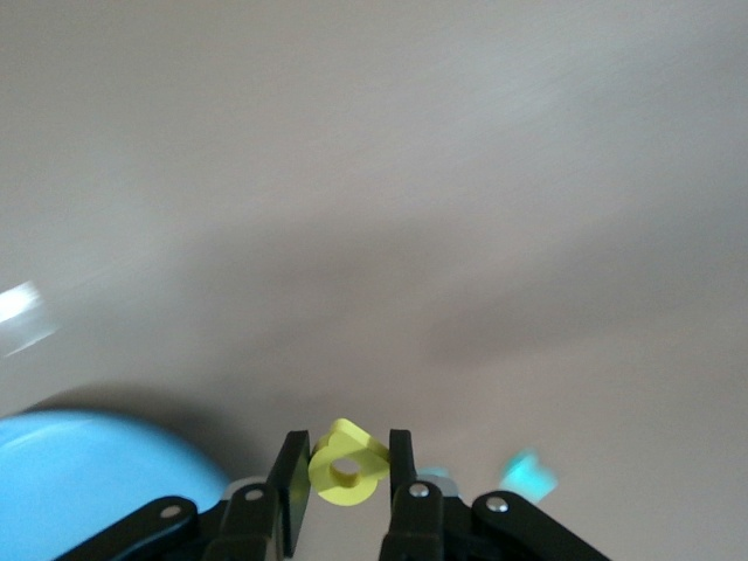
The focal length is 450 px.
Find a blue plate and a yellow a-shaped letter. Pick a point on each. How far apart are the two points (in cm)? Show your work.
Blue plate: at (82, 479), depth ≈ 25.3 cm
Yellow a-shaped letter: at (347, 466), depth ≈ 15.6 cm
Offset in the image plane ≈ 16.3 cm
Depth offset = 25.3 - 15.6 = 9.7 cm
Straight-line distance = sqrt(offset in the image plane^2 + depth offset^2) = sqrt(16.3^2 + 9.7^2) = 19.0 cm
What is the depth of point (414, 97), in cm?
21.1
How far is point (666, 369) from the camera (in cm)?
23.8
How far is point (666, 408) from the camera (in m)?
0.24
